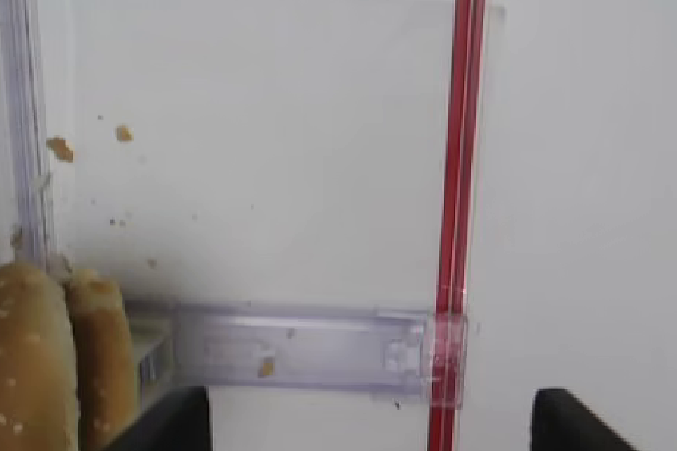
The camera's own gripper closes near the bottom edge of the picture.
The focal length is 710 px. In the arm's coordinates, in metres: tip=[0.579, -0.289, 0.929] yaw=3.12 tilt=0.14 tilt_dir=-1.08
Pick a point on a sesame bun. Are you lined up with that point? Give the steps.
Sesame bun: at (0, 403)
Spot straight below the gripper: (398, 226)
Error right in the image ≈ -0.099 m
Error up in the image ≈ -0.026 m
Image right, in the arm's axes = (cos(yaw), sin(yaw)) = (cos(3.12), sin(3.12)) = (-1.000, 0.022)
Image up, in the arm's axes = (-sin(yaw), cos(yaw)) = (-0.022, -1.000)
Move = error right · image right + error up · image up = -0.099 · (-1.000, 0.022) + (-0.026) · (-0.022, -1.000) = (0.100, 0.024) m
New position = tip + move = (0.579, -0.289) + (0.100, 0.024) = (0.679, -0.265) m
Length of the move = √(0.100² + 0.024²) = 0.103 m
Lined up (within 0.02 m)? 0.103 ≥ 0.02, so no
